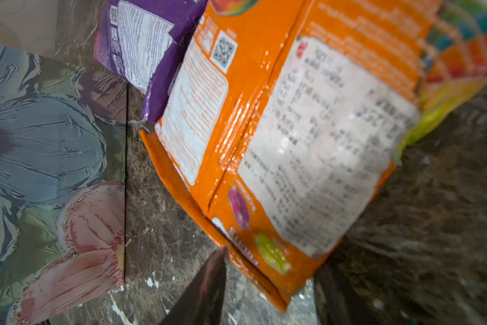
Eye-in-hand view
1. To head to the purple snack packet at (153, 10), should the orange packet at (290, 114) move down or up in the image?
up
2. For the orange packet at (290, 114), the stationary target, which direction must the purple snack packet at (153, 10) be moved horizontally in the image?
right
3. The orange packet at (290, 114) is the goal; which way does the purple snack packet at (153, 10) move relative to the camera: farther or closer?
closer
